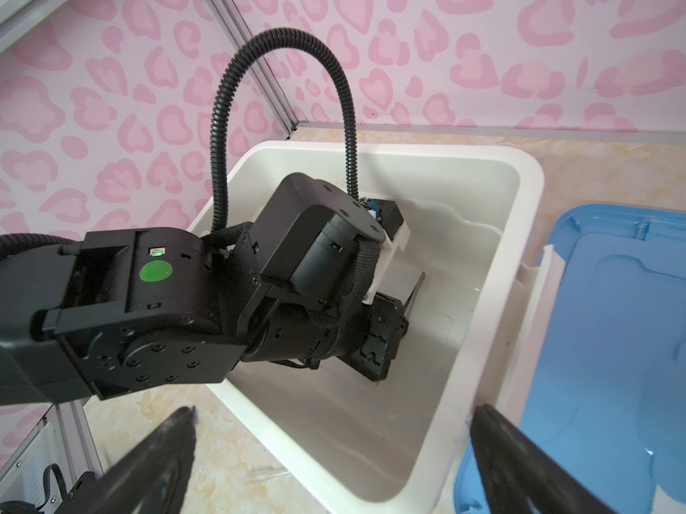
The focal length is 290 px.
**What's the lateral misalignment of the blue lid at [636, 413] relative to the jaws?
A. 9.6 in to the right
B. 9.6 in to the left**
A

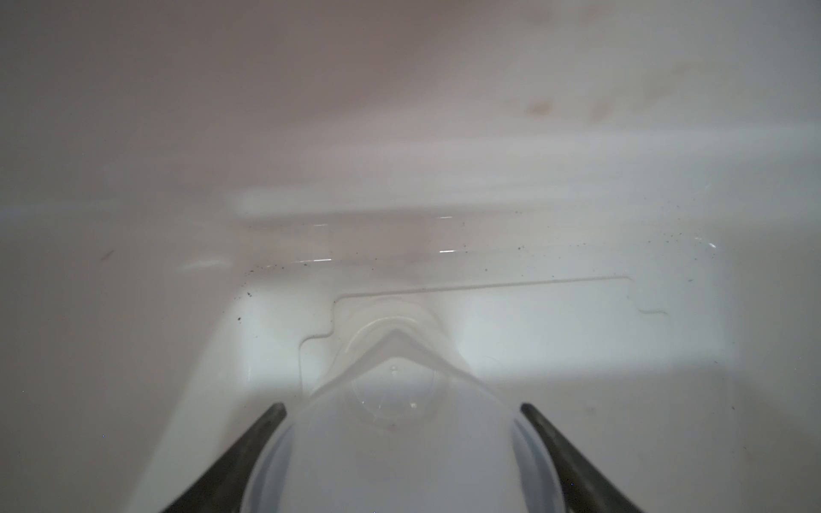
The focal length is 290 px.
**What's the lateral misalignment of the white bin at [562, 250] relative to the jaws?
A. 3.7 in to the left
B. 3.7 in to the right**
B

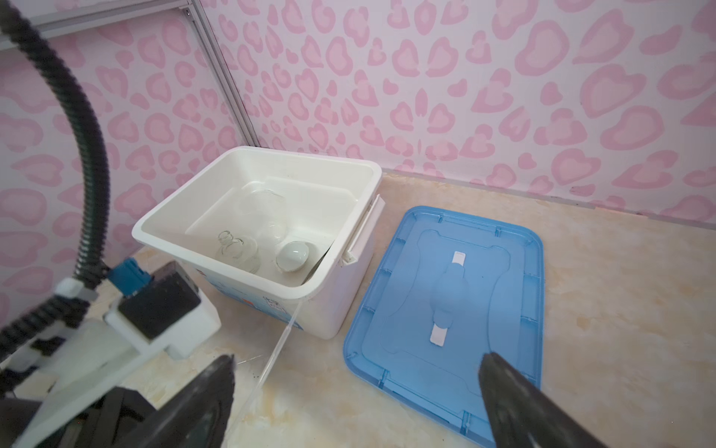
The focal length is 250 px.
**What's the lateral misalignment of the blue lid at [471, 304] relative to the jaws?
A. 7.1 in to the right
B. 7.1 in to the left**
A

